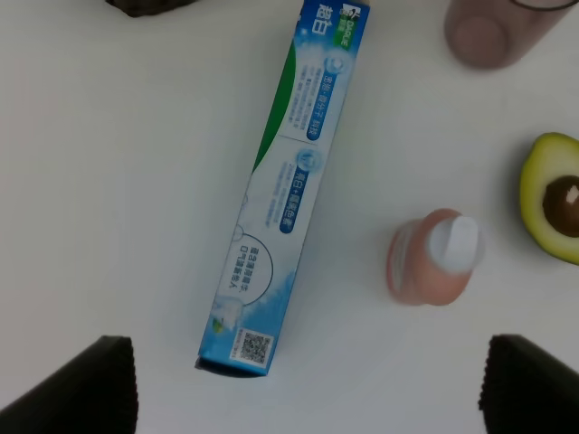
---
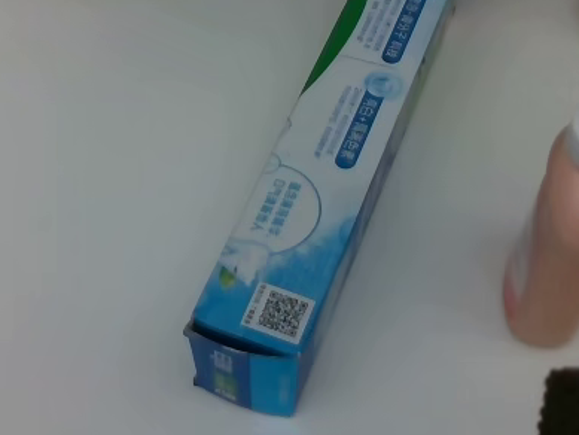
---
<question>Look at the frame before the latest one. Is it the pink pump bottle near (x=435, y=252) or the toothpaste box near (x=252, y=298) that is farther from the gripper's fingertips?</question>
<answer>The toothpaste box.</answer>
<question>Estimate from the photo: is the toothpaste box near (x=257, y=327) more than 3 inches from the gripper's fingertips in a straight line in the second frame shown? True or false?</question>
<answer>True.</answer>
